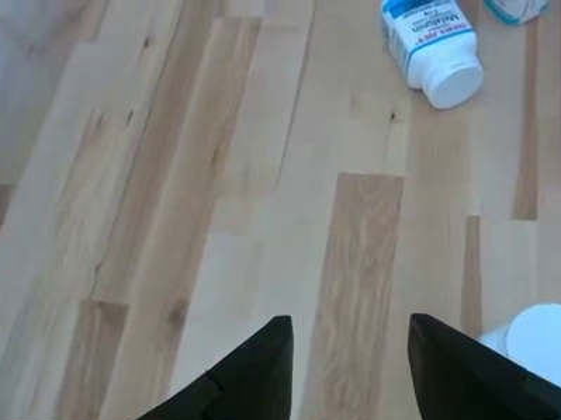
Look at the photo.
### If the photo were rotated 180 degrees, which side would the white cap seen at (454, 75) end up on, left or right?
Left.

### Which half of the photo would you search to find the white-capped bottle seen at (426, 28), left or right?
Right.

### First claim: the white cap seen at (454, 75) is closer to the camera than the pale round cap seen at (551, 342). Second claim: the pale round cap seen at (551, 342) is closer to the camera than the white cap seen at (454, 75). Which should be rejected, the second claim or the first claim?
The first claim.

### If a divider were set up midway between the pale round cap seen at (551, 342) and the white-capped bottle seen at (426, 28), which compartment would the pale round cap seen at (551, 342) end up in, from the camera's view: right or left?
Right.

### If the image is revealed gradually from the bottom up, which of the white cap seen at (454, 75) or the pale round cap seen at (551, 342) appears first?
The pale round cap.

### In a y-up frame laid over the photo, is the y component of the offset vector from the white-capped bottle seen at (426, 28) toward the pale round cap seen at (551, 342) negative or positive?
Negative.

